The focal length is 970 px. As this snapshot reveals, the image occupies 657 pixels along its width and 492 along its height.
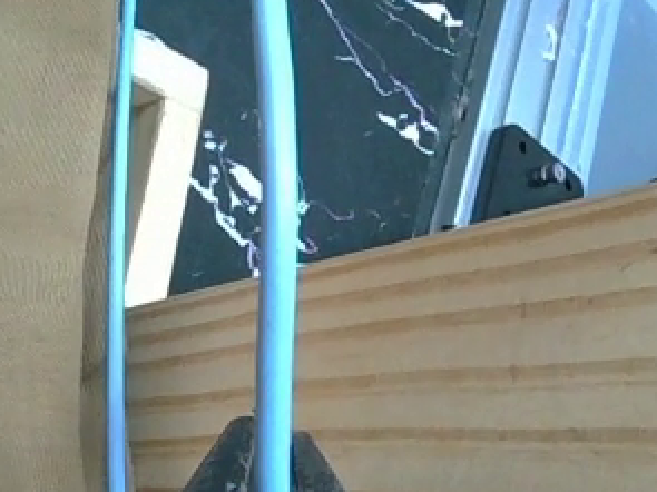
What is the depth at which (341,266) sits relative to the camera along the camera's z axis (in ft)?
0.584

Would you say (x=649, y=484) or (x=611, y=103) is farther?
(x=611, y=103)

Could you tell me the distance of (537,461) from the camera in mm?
130

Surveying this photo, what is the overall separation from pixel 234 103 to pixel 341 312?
227 millimetres

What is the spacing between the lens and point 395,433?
15.2 centimetres

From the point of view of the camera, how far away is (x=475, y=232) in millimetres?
155

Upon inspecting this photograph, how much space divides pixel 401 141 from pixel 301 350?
11.12 inches

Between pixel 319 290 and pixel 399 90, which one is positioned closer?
pixel 319 290

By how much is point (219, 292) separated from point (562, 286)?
0.089 m

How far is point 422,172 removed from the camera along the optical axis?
0.456 m

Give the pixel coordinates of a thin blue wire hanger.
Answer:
(268, 114)

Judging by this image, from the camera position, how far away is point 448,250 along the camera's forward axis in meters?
0.158

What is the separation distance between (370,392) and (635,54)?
494mm

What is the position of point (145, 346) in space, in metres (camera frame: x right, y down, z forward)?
(-0.043, 0.024, 0.223)

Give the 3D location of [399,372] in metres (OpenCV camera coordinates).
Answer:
(0.011, 0.021, 0.156)

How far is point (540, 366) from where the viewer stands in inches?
5.32

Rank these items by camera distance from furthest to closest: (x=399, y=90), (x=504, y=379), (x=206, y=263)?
(x=399, y=90), (x=206, y=263), (x=504, y=379)

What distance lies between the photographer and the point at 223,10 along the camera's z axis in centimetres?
39.0
